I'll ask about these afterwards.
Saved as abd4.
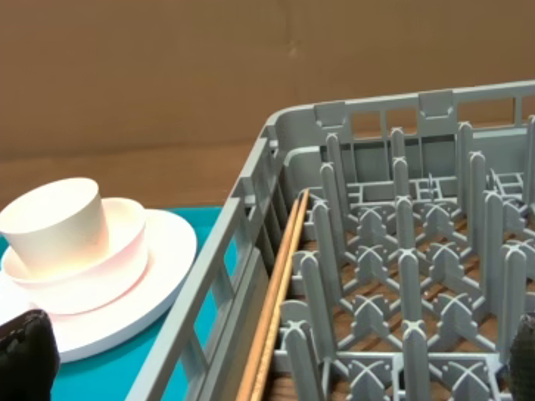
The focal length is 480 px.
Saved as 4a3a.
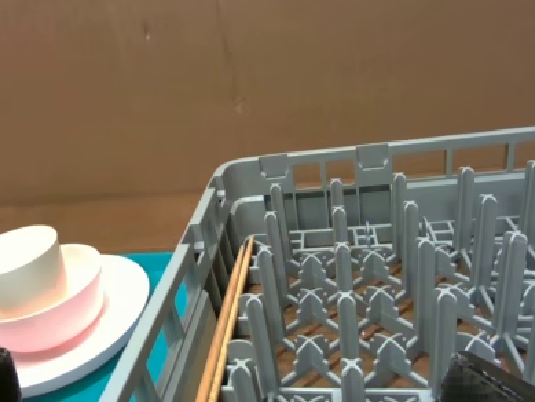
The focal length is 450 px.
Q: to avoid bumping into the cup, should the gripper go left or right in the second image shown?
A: right
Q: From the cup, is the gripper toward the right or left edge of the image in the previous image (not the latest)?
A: right
